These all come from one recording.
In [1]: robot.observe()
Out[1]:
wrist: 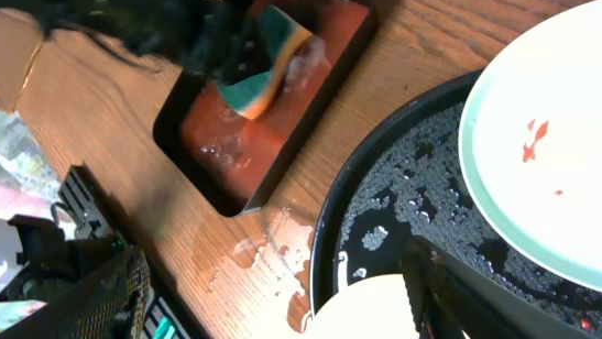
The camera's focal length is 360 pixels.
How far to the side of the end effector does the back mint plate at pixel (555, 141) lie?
201 mm to the right

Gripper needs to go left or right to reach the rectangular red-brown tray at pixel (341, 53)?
right

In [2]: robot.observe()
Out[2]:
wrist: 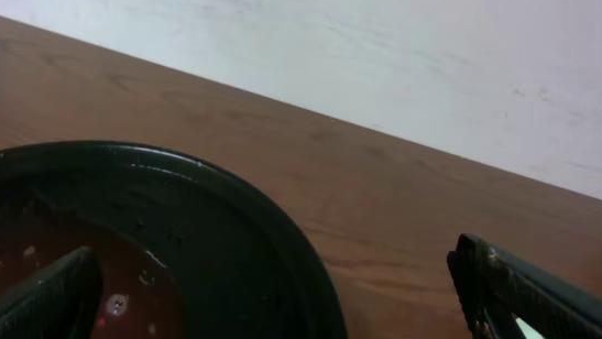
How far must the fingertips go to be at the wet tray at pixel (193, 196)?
around 273 mm

